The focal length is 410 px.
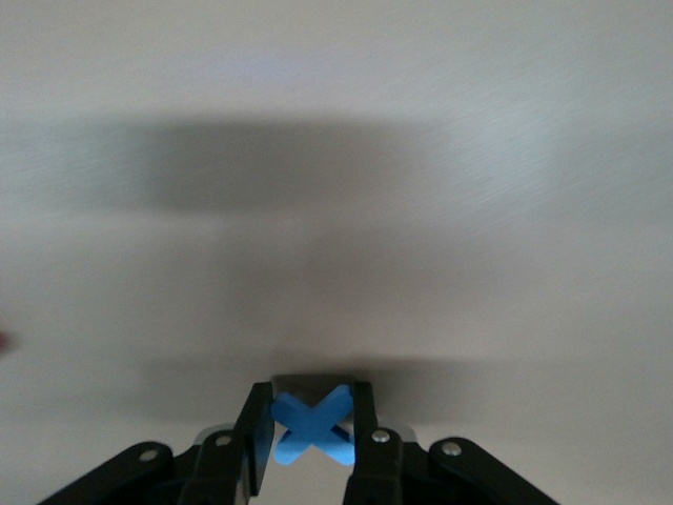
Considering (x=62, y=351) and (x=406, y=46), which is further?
(x=62, y=351)

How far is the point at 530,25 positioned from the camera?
12.8 cm

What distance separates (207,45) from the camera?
0.133 meters

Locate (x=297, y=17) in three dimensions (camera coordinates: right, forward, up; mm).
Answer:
(-14, 130, 76)

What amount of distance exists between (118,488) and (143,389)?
7.0 cm

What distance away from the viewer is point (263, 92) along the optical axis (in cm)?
13.6

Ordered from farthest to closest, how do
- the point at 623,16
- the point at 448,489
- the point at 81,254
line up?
1. the point at 81,254
2. the point at 623,16
3. the point at 448,489

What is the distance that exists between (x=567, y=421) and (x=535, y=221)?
80 mm

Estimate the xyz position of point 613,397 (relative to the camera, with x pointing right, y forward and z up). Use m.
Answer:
(0.105, 0.154, -0.055)

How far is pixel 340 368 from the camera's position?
0.155 m

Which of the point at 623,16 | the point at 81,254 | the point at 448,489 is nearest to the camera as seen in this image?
the point at 448,489

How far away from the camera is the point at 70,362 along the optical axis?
0.521 feet

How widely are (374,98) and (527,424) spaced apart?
0.135 meters

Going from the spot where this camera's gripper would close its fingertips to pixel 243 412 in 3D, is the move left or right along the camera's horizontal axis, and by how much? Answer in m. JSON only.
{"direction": "left", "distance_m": 0.021}

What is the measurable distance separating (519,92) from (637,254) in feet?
0.233

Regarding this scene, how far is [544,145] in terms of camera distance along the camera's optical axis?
0.136m

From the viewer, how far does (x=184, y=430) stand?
16.3 cm

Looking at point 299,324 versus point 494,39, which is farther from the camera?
point 299,324

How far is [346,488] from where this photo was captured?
89 millimetres

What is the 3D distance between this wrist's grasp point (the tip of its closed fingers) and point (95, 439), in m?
0.091

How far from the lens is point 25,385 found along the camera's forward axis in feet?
0.530

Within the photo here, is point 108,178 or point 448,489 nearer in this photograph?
point 448,489

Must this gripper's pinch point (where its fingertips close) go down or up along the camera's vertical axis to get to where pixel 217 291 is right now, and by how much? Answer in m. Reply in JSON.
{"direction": "up", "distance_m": 0.046}

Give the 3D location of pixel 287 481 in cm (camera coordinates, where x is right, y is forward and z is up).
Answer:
(-2.1, 16.7, -9.4)

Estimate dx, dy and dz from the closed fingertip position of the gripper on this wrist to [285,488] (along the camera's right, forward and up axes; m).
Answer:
(-0.011, 0.004, -0.037)

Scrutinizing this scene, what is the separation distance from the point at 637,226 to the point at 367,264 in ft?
0.311

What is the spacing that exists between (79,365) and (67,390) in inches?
0.50
